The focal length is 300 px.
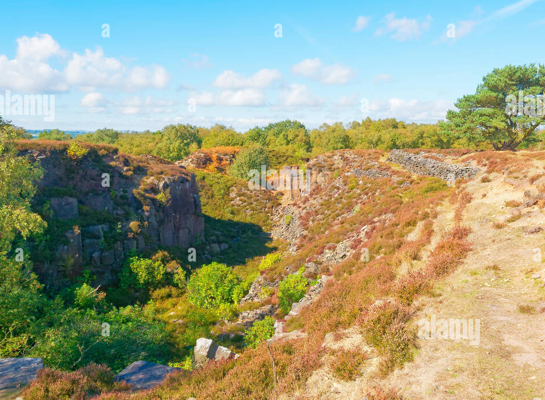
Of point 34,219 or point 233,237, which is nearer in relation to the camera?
point 34,219

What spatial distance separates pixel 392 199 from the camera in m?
29.6

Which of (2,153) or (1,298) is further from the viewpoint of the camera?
(2,153)

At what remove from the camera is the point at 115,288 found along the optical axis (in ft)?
93.2

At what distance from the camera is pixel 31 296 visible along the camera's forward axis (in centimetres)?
1530

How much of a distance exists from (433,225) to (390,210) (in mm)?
7099

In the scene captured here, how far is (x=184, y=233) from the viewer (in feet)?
135

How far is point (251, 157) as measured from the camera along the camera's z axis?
72556mm

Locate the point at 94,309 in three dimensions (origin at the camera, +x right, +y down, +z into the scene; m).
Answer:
(-13.63, 8.43, 23.02)

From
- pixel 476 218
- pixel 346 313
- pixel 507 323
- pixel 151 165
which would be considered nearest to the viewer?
pixel 507 323

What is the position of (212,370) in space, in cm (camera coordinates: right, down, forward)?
(-226, 641, 1111)

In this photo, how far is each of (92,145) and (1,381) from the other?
34411 mm

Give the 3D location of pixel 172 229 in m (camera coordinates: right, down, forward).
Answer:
(-12.94, 3.86, 39.25)

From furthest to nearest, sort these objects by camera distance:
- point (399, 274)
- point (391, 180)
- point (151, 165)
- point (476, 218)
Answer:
1. point (151, 165)
2. point (391, 180)
3. point (476, 218)
4. point (399, 274)

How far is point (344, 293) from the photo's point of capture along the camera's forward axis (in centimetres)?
1512

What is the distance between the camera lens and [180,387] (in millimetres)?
10162

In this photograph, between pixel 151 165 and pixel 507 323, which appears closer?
pixel 507 323

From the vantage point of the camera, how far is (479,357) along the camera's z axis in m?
8.86

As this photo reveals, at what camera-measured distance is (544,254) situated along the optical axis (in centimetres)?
1336

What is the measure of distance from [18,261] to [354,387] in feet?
53.8

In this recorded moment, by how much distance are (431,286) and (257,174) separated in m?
58.7

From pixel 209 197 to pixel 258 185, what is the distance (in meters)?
11.6

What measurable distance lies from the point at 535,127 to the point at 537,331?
37.1 m
